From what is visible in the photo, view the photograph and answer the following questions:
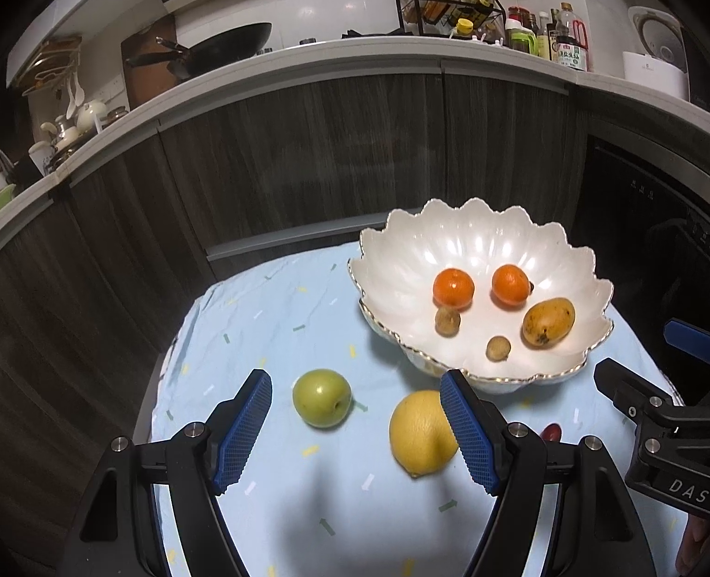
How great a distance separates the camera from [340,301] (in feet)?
1.12

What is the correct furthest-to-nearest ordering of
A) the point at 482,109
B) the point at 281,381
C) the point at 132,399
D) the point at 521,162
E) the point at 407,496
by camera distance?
1. the point at 132,399
2. the point at 521,162
3. the point at 482,109
4. the point at 281,381
5. the point at 407,496

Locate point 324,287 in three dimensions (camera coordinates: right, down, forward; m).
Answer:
(-0.039, -0.001, 0.363)

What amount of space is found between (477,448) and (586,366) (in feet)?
0.81

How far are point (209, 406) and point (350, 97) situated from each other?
54.5 cm

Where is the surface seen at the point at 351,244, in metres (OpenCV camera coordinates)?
(-0.006, -0.068, 0.435)

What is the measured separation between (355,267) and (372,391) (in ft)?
0.40

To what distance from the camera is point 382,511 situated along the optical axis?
0.523 ft

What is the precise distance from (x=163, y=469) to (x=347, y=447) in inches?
6.87

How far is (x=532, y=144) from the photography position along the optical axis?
0.52 metres

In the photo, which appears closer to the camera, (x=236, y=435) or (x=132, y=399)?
(x=236, y=435)

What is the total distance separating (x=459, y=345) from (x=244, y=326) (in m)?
0.24

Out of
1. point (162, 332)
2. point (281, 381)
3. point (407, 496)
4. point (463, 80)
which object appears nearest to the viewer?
point (407, 496)

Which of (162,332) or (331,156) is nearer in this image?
(331,156)

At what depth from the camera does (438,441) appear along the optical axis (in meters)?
0.16

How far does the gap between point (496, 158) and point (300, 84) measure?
1.476 ft

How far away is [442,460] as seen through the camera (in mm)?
160

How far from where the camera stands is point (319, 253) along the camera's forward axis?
0.43 meters

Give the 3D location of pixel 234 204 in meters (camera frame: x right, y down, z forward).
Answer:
(-0.262, -0.186, 0.564)

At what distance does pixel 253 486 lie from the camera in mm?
178

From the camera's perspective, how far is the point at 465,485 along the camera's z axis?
16.5 cm

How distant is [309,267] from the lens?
1.305 ft

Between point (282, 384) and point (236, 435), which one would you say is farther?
point (282, 384)
